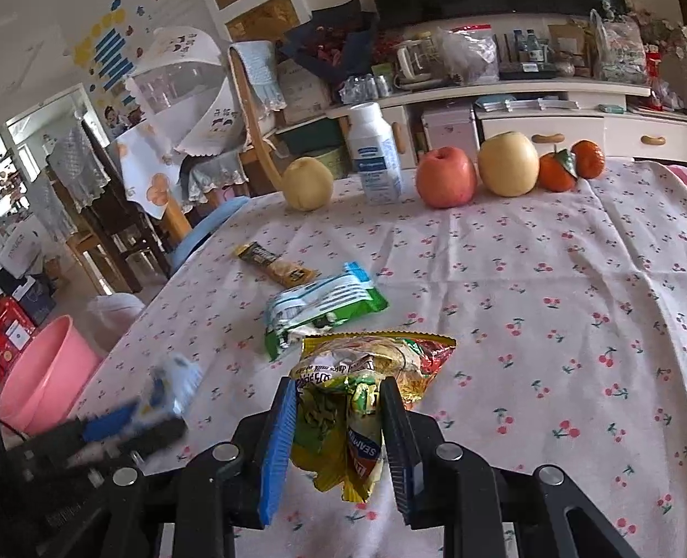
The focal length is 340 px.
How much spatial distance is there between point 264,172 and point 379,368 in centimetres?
162.6

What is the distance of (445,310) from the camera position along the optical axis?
26.8cm

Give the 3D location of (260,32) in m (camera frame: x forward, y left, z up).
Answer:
(1.433, 0.436, 1.328)

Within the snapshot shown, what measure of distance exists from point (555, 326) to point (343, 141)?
1.493 m

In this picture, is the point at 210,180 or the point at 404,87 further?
the point at 210,180

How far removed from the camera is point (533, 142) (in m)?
1.158

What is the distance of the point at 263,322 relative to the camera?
12.59 inches

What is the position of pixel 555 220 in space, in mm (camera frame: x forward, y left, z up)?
(314, -229, 68)

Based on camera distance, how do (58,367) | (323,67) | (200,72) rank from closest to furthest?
(58,367) → (200,72) → (323,67)

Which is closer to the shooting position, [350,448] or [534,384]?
[350,448]

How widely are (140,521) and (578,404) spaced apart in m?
0.225

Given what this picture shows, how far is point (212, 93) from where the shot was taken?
128.6 cm

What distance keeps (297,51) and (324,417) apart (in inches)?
64.00

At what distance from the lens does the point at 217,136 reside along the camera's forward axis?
1.366m

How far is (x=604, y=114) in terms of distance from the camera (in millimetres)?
966

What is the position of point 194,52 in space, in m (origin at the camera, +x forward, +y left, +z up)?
(1.081, 0.607, 0.953)

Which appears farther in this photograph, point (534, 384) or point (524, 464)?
point (534, 384)

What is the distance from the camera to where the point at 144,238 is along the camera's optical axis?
1.463m

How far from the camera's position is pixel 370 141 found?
402 millimetres

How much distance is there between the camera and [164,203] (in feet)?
4.490

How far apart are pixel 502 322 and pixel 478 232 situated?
13.0 centimetres

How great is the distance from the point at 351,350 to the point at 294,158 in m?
1.704

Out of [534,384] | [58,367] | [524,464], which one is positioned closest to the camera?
[524,464]
